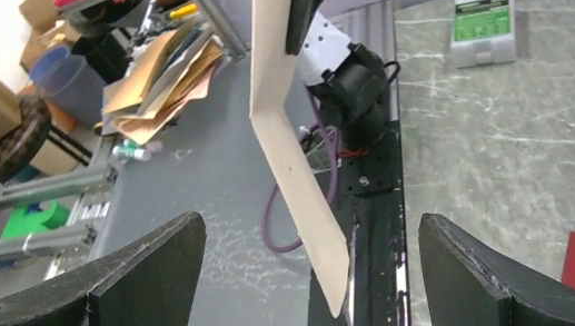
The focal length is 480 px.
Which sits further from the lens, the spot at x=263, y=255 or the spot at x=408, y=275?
the spot at x=263, y=255
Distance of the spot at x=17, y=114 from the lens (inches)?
56.9 inches
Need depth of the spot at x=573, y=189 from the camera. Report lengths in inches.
20.0 inches
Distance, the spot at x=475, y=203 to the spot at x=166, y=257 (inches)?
19.7 inches
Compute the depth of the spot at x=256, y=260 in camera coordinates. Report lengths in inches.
25.2 inches
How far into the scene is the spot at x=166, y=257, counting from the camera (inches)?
4.8 inches
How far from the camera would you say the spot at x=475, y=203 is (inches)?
21.8 inches
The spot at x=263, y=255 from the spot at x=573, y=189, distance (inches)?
15.1 inches
